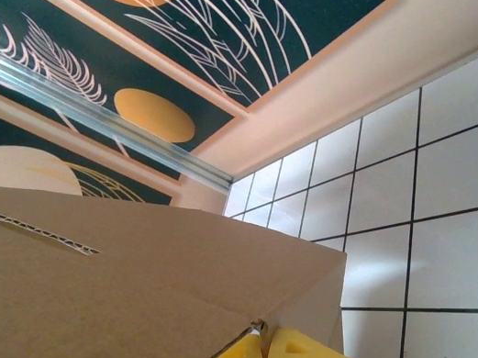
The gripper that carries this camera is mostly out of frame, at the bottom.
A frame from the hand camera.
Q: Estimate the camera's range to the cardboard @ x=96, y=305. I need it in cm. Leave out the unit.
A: 8.8
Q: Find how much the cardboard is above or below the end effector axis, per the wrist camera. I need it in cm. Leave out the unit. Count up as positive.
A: 1.5
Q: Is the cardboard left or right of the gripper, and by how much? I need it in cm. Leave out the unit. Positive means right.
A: -4.1
